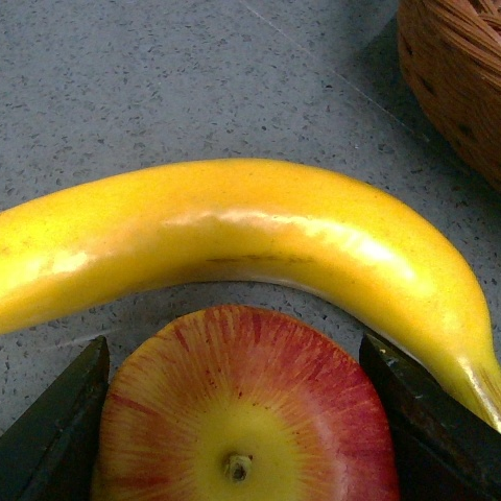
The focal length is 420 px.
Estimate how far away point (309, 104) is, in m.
0.189
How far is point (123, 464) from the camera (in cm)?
7.3
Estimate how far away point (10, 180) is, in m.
0.171
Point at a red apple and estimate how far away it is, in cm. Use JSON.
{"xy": [243, 413], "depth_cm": 7.5}
